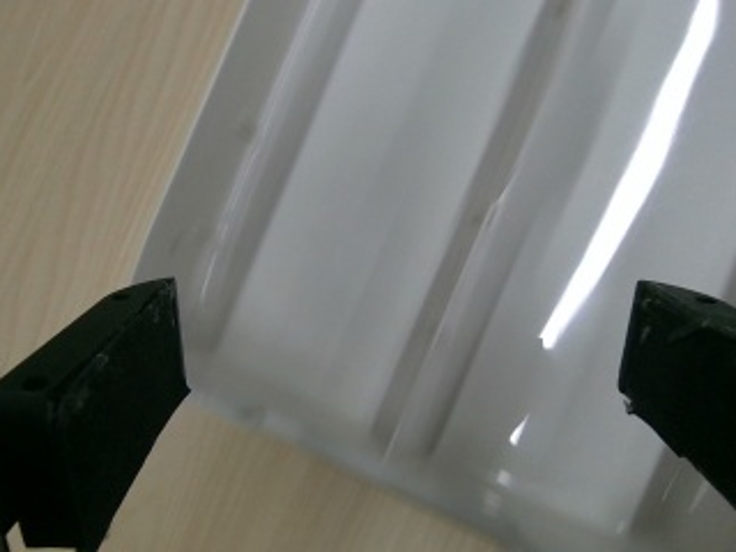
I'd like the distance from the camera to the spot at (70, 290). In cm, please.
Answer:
approx. 25.0 centimetres
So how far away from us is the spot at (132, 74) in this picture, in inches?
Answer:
approx. 10.3 inches
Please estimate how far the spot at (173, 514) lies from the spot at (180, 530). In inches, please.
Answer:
approx. 0.3 inches
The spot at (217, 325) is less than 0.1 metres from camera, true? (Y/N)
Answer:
N
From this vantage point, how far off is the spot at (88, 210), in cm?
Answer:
approx. 25.4 centimetres
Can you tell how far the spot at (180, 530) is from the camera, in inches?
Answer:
approx. 9.1 inches
